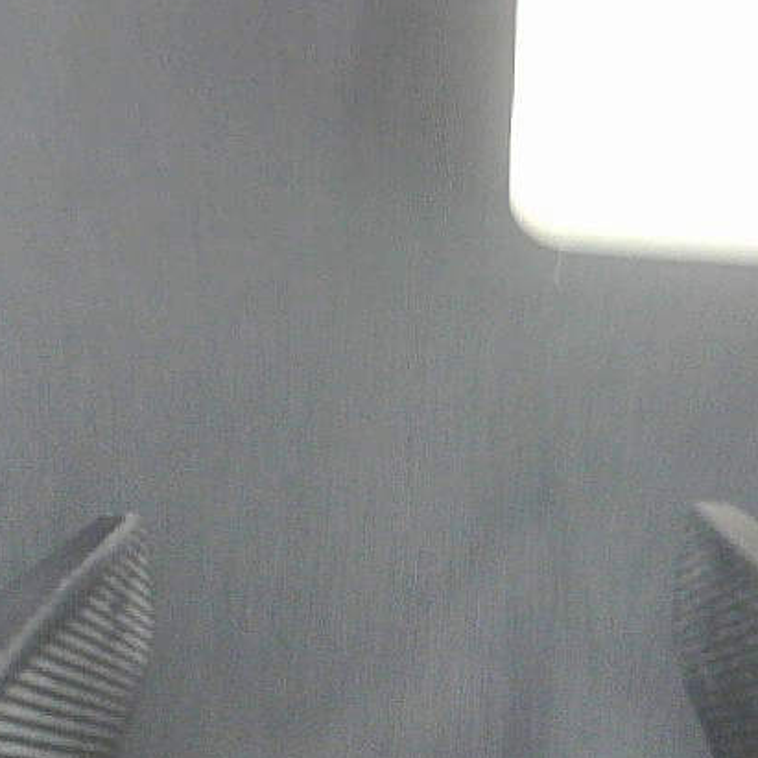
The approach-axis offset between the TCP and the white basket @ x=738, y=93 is 25.3 centimetres.
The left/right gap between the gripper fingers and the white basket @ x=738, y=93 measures 13.0 centimetres to the right.
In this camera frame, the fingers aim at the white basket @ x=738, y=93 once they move up.
